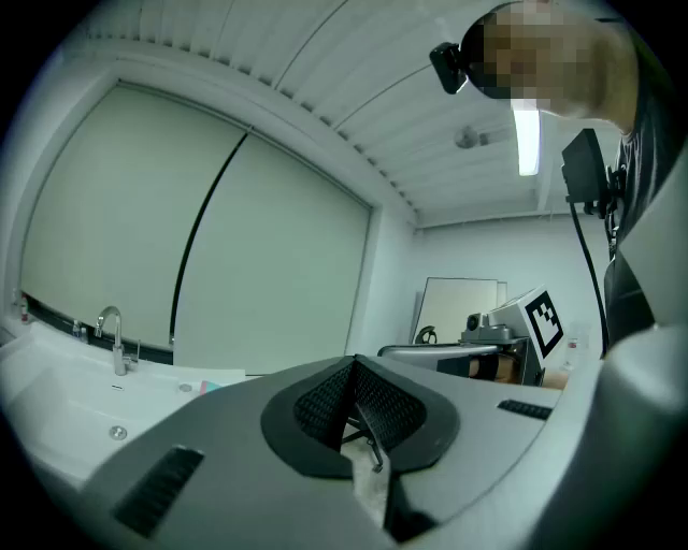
Query: Less than 0.5 metres from the camera: is that where the point at (213,205) is? Return a boolean.
Result: False
Query: Guess how far the point at (349,352) is from the lens. (in metres) Digits only.
Result: 1.96
Query: How far does the point at (425,148) lie from the point of view of this shot? (in metres) Digits only.
Result: 1.41
Query: How far away does the point at (371,235) sit from the point where this was shot? (in metres) Digits only.
Result: 2.13
Query: What distance is the point at (363,124) from the camera at? (in metres) Digits only.
Result: 1.31
